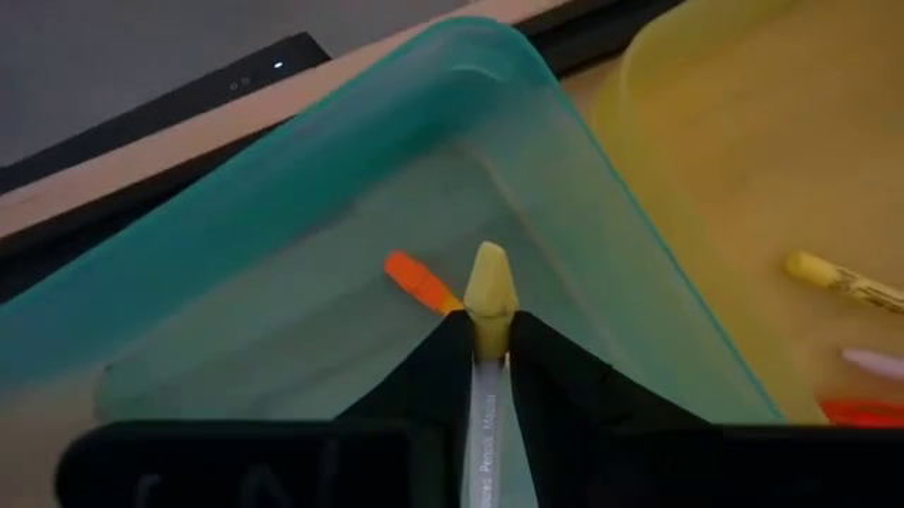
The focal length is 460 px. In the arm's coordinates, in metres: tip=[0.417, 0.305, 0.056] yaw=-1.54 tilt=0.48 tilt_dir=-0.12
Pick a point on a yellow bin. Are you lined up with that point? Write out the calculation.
Yellow bin: at (749, 107)
Spot straight below the gripper: (497, 338)
Error right in the image ≈ 0.105 m
Error up in the image ≈ 0.082 m
Image right, in the arm's axes = (cos(yaw), sin(yaw)) = (cos(-1.54), sin(-1.54)) = (0.031, -1.000)
Image up, in the arm's axes = (-sin(yaw), cos(yaw)) = (1.000, 0.031)
Move = error right × image right + error up × image up = 0.105 × (0.031, -1.000) + 0.082 × (1.000, 0.031) = (0.085, -0.102) m
Goal = tip + move = (0.417, 0.305) + (0.085, -0.102) = (0.502, 0.203) m
Distance to move = √(0.085² + (-0.102)²) = 0.133 m
Lined up (within 0.02 m)? 0.133 ≥ 0.02, so no
